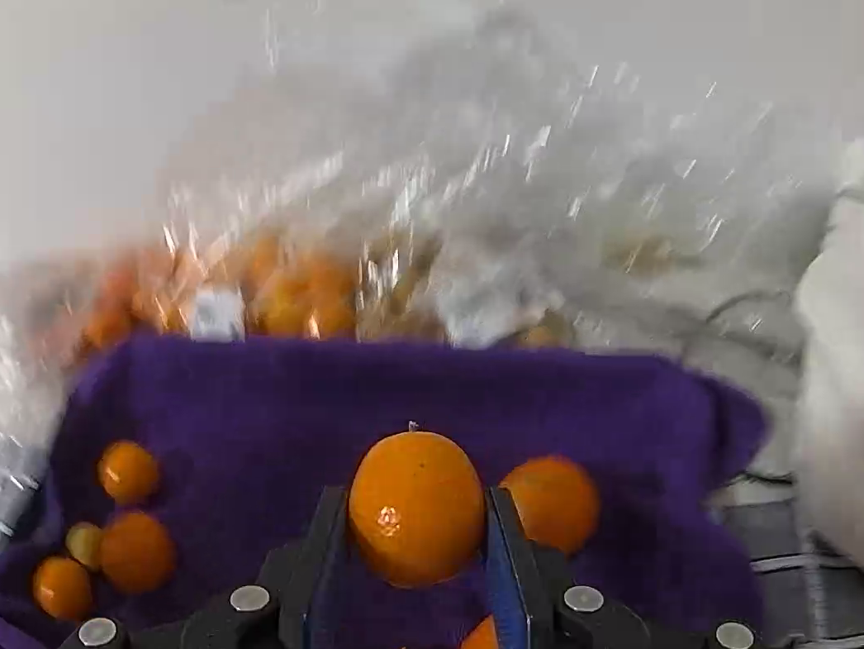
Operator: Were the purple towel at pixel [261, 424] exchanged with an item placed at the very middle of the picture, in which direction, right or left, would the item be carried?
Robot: left
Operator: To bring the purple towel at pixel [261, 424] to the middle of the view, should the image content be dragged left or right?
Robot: right
